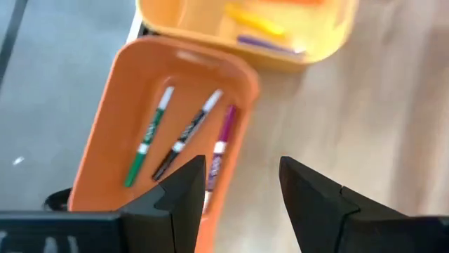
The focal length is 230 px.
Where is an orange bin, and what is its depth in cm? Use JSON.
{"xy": [192, 20], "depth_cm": 29.4}
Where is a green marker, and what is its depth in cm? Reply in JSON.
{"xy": [142, 150], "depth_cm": 28.0}
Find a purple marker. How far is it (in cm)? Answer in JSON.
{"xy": [220, 144], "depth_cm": 27.3}
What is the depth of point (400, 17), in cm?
27.1
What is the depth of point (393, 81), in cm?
26.7
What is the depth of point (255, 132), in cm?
28.1
